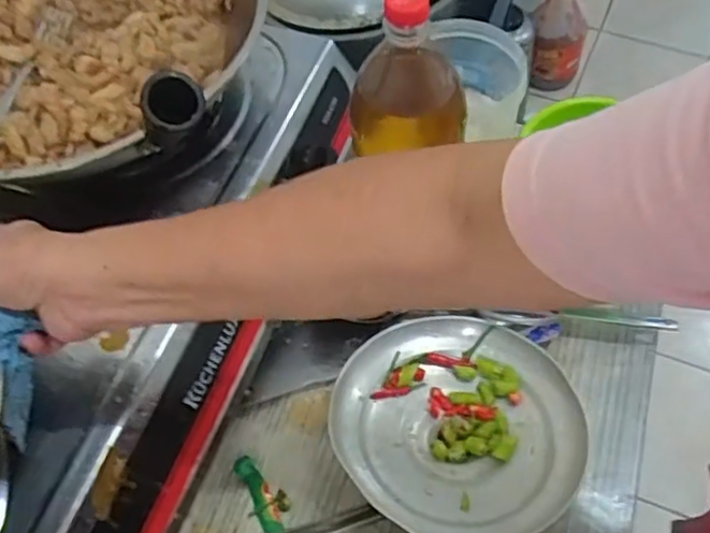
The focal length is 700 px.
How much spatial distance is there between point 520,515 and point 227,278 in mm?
301

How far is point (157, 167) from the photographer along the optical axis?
64.2cm

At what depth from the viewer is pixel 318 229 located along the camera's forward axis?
362 millimetres

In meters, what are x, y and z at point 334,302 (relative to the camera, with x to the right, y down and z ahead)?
(-0.010, 0.020, 0.388)

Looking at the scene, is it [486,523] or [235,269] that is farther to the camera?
[486,523]

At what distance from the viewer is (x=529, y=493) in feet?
1.781

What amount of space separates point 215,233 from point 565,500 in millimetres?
339

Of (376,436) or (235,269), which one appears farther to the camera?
(376,436)

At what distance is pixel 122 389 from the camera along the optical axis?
0.548 metres

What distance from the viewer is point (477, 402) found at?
60.4 centimetres

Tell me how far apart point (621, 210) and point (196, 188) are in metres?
0.457

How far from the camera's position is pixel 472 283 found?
356 millimetres

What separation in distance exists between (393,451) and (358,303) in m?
0.231

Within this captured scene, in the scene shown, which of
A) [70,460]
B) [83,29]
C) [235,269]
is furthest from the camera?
[83,29]

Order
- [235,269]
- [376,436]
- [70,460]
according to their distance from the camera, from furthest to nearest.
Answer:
[376,436] > [70,460] > [235,269]

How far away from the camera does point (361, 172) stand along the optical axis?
375 millimetres

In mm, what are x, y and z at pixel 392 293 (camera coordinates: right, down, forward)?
(21, 15, 376)

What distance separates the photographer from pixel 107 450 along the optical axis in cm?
52.8

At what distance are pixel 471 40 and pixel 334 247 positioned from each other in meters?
0.389

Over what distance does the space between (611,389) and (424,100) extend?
0.340 meters

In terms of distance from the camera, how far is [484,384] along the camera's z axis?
24.22 inches

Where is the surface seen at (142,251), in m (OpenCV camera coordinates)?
(-0.117, -0.008, 0.399)
